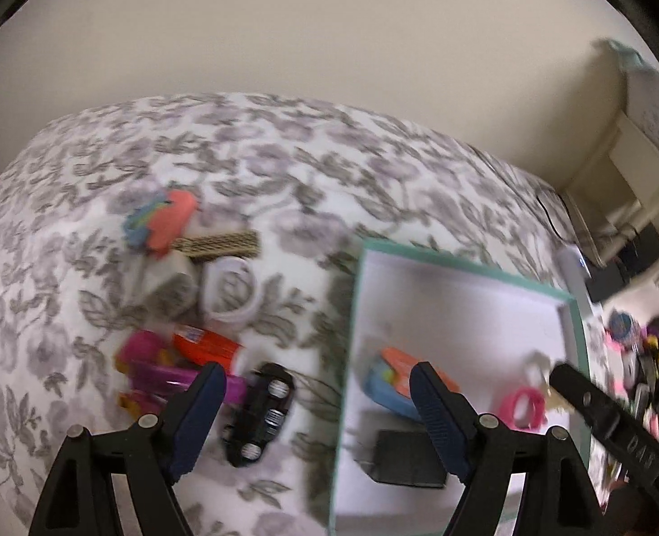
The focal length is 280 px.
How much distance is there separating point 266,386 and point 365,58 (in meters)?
0.475

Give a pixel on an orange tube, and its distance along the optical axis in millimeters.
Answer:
(207, 345), 170 millimeters

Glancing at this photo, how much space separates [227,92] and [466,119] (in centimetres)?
43.2

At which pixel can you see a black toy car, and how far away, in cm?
[259,415], 14.5 cm

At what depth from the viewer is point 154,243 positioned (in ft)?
0.674

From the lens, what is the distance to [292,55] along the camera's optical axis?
35.9 cm

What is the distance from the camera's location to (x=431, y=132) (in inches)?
16.28

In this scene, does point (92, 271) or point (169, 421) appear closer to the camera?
point (169, 421)

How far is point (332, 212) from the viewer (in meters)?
0.272

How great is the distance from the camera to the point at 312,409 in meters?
0.178

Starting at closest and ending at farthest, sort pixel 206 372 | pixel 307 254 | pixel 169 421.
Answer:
pixel 169 421, pixel 206 372, pixel 307 254

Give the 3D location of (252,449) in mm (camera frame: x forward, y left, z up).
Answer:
(134, 45, -107)

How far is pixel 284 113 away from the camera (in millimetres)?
371

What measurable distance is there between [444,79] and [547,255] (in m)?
0.328

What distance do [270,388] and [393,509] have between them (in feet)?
0.438

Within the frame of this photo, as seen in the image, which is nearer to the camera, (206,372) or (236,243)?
(206,372)

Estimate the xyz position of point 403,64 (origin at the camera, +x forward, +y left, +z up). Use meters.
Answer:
(0.356, -0.125, 0.341)

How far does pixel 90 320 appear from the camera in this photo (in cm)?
17.5

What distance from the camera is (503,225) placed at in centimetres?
31.9

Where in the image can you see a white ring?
(232,293)
